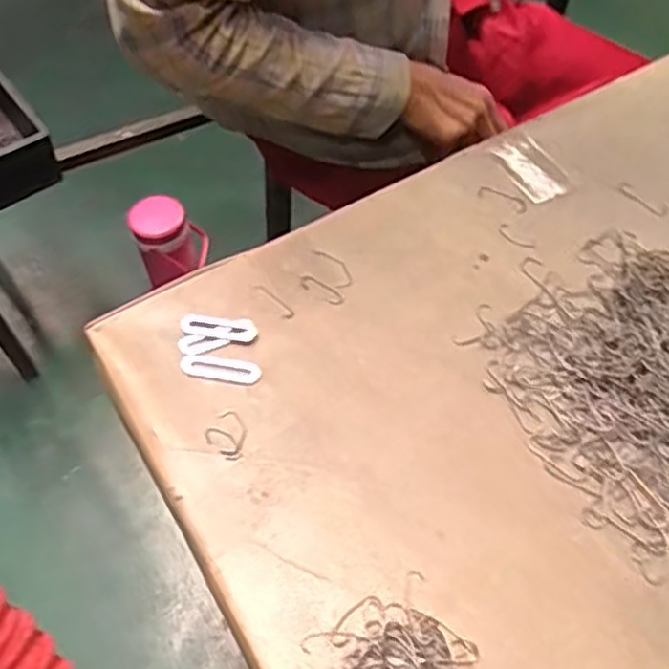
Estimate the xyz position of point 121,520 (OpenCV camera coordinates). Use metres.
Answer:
(-0.383, 0.335, 1.247)

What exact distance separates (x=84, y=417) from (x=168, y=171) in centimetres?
67.4

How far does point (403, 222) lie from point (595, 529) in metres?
0.278

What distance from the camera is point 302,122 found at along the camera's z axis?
611mm

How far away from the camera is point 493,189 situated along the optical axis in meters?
0.590

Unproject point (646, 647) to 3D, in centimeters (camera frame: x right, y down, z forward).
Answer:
(17.8, 17.9, 39.5)

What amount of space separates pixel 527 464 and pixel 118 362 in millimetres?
290

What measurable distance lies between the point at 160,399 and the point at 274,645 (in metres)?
0.177

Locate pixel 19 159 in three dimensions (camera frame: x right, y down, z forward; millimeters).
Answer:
(-515, -287, 1132)

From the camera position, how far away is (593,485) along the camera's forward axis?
44.4 cm

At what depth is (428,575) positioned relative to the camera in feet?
1.362

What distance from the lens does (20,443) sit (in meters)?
1.319

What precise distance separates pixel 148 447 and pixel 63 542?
89.3cm

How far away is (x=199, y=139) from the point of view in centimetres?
167.7

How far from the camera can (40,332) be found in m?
1.524

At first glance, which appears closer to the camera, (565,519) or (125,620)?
(565,519)

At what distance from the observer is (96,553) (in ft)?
3.980

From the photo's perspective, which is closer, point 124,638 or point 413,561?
point 413,561

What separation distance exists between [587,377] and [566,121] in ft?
0.907

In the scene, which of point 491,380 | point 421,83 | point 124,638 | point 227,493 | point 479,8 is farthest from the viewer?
point 124,638

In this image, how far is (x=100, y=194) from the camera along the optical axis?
167.6cm

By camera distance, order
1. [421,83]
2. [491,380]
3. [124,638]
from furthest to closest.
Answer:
[124,638] > [421,83] > [491,380]
